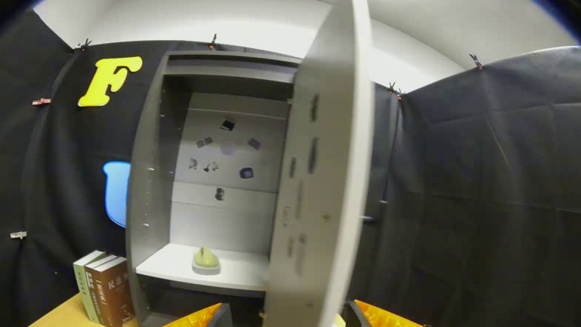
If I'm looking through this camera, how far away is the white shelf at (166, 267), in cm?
50.5cm
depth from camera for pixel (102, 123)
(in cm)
84.9cm
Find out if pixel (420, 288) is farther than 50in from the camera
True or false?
false
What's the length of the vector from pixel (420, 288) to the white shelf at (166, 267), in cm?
105.6cm
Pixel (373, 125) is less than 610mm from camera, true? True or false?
false
